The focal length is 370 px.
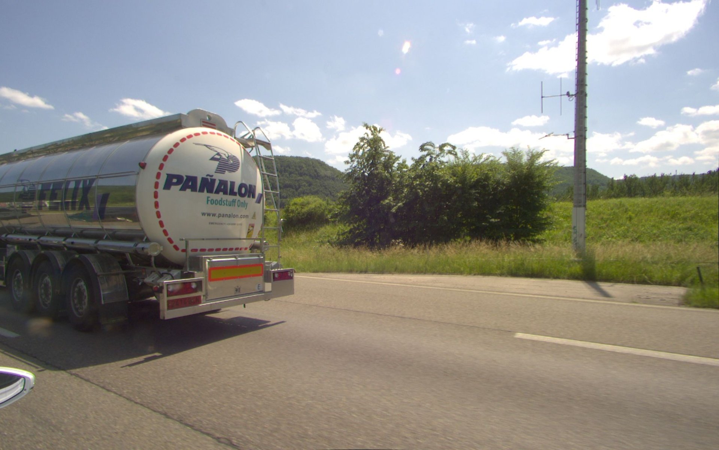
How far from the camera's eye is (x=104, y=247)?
5.65 m

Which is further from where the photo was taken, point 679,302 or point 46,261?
point 679,302

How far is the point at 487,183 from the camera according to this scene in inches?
829

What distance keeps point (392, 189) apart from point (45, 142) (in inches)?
707

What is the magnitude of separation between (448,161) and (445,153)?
614 millimetres

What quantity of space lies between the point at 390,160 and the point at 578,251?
1118 centimetres

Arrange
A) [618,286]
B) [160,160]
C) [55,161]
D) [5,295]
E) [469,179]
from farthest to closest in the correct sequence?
[469,179], [618,286], [5,295], [55,161], [160,160]

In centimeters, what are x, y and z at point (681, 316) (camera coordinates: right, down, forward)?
(635, 160, 726)

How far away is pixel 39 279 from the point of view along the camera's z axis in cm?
662

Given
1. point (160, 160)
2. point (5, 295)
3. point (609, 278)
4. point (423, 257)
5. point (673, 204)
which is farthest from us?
point (673, 204)

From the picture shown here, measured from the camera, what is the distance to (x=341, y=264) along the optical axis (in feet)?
53.6

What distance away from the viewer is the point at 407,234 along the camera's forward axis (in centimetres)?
2295

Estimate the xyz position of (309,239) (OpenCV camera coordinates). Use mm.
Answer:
(-4712, 662, 34304)

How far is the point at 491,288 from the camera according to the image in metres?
11.2

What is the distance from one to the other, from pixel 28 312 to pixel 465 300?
8.95 meters

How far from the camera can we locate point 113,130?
263 inches

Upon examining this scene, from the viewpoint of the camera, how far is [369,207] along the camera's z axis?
2429 centimetres

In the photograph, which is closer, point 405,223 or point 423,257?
point 423,257

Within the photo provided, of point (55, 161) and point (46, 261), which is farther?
point (55, 161)

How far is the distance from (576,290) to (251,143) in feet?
33.6

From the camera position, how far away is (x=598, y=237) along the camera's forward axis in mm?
23798

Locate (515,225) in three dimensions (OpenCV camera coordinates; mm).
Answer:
(8863, -331, 20894)

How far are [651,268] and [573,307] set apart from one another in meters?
7.92
